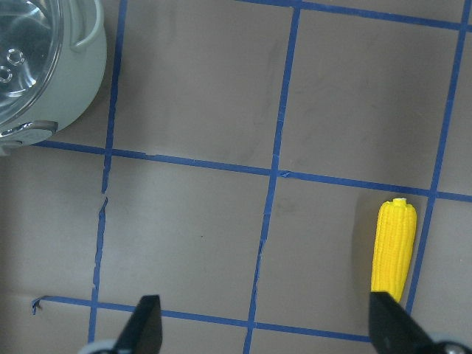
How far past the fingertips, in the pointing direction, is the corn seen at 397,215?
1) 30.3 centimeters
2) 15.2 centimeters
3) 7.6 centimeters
1)
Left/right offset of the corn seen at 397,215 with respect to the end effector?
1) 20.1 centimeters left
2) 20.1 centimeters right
2)
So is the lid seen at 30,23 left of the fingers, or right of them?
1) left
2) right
1)
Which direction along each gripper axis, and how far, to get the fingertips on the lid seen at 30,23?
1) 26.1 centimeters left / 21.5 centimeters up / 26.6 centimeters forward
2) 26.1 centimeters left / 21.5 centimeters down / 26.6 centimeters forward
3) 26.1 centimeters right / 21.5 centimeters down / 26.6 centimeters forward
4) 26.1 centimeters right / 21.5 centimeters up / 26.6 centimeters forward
1)
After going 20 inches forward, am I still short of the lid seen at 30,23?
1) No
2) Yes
1)
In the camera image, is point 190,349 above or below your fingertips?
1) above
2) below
2)
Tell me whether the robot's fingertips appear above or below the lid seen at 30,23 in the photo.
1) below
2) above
1)
